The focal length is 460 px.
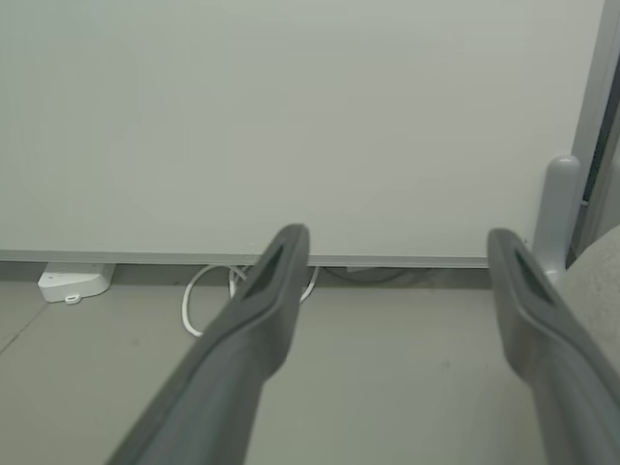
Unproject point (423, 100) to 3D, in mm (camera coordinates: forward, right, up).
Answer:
(497, 127, 150)

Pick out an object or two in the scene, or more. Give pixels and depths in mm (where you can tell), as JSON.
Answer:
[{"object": "pale partition wall", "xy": [229, 73], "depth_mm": 526}, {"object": "metal post", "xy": [600, 166], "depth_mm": 500}, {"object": "white cable", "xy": [186, 309]}, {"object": "white adapter", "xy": [73, 281], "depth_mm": 759}]

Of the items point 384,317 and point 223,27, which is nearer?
point 223,27

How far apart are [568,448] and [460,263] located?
0.591 m

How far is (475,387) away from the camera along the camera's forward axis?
53.4cm

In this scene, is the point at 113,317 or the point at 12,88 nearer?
the point at 12,88

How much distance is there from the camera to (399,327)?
2.070 ft

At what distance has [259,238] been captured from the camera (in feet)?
2.162

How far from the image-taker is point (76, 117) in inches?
23.56

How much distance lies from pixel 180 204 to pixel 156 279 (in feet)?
0.626

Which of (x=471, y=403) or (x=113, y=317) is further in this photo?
(x=113, y=317)

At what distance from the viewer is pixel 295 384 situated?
582mm

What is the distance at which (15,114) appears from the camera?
61.3 centimetres

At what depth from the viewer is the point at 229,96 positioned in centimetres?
54.3

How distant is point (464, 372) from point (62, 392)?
50.2cm

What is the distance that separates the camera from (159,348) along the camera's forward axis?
662 millimetres

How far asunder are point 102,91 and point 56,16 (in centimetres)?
8.6

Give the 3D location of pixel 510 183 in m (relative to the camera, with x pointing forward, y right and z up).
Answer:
(0.534, 0.251, 0.062)
